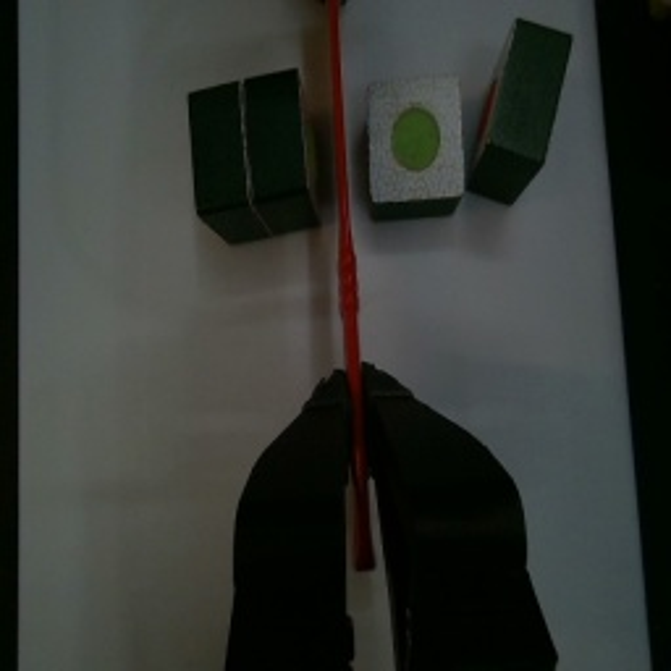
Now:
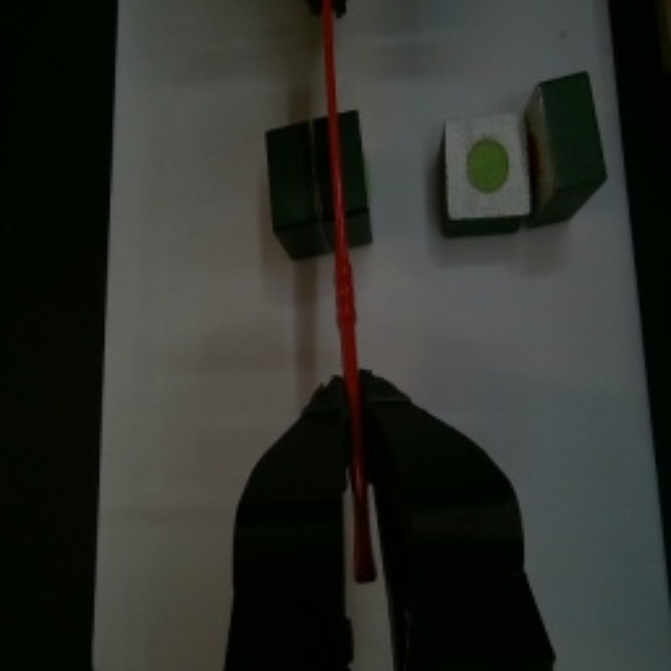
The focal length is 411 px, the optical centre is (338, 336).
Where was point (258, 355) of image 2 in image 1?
[188, 357]
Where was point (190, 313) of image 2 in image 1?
[106, 309]
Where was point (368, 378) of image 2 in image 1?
on the gripper
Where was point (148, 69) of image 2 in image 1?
out of view
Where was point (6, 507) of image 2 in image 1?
out of view
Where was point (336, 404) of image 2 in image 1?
on the gripper
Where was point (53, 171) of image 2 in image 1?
out of view
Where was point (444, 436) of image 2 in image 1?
on the gripper
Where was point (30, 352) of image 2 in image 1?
out of view
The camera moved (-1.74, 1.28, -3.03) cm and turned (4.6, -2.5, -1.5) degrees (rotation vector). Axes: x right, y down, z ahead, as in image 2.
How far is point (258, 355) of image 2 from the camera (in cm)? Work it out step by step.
Match in image 1: (188, 357)
Lens distortion: small
Corrected for the turn = (188, 357) rotated by (-4.6, 2.5, 1.5) degrees = (206, 386)
Disparity in x = 206 - 258 = -52 px
Pixels from centre = 206 - 338 = -132 px
Depth = (focal length × move right - pixels from centre × move ahead) / disparity = (411 × (-1.74) - (-132) × (-3.03)) / (-52) = (-715.14 - 399.96) / (-52) = -1115.1 / (-52) = 21.4 cm
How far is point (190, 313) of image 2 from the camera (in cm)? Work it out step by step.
Match in image 1: (106, 309)
Lens distortion: small, but non-square pixels can throw off triangulation
Estimated depth ≈ 22.2 cm
